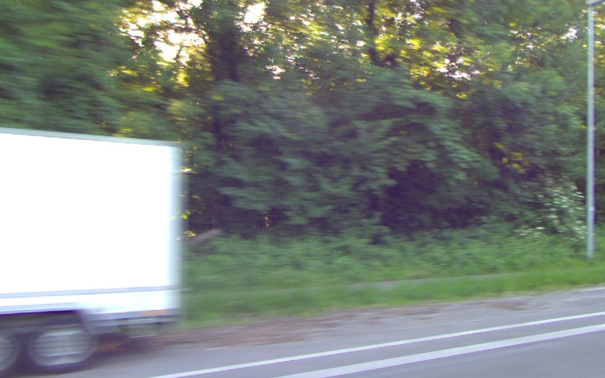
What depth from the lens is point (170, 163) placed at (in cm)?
607

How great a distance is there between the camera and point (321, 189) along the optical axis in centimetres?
1562

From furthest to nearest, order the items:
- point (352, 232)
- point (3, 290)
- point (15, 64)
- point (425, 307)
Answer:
point (352, 232), point (15, 64), point (425, 307), point (3, 290)

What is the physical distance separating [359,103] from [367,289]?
666 centimetres

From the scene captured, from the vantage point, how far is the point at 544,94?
58.5 ft

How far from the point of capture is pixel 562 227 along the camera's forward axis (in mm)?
20119

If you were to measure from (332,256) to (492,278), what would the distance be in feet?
14.6

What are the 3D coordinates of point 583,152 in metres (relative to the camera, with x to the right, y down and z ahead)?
(10.86, -1.37, 21.70)

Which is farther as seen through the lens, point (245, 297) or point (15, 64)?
point (15, 64)

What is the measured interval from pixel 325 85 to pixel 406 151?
9.97 feet

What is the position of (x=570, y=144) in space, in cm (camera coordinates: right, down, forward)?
(1040, -168, 2178)

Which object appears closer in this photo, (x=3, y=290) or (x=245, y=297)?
(x=3, y=290)

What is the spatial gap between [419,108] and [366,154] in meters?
1.98

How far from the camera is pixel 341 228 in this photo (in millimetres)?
16400

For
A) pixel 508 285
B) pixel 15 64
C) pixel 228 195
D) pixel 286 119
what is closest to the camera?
pixel 15 64

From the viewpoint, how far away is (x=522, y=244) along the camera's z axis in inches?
715

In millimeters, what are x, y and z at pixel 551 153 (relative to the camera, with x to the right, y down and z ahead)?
(9497, -1288, 21376)

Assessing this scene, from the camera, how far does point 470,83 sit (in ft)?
59.4

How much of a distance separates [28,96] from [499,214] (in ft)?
51.5

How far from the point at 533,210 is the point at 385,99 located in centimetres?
774

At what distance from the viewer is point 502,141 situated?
2100 cm

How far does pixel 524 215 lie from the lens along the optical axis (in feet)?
68.6

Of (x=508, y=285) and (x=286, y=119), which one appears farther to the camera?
(x=286, y=119)
